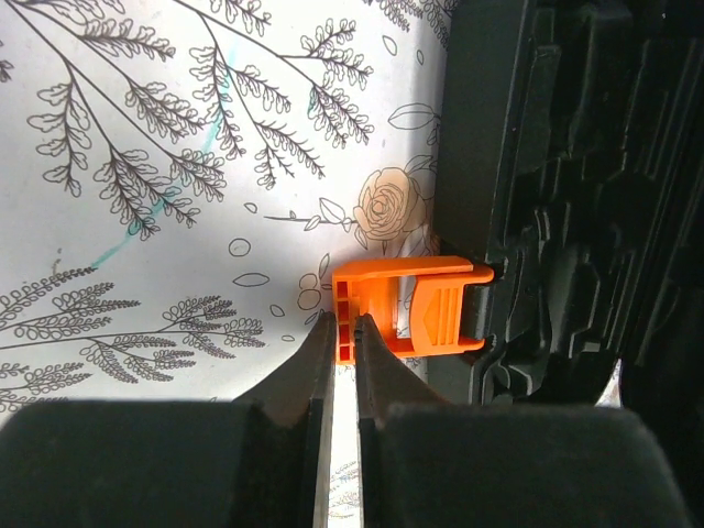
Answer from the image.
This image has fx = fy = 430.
[request] Getting the black clamshell tool case at (570, 164) to the orange latch at (365, 285) means moving it which way on screen, right or left?
[reply] left
[request] Does pushing the gripper 0.43 inches ahead make its fingertips overshoot the black clamshell tool case at (570, 164)?
[reply] No.
[request] With the black clamshell tool case at (570, 164) as the reference, is the orange latch at (365, 285) down or up on screen?
[reply] down
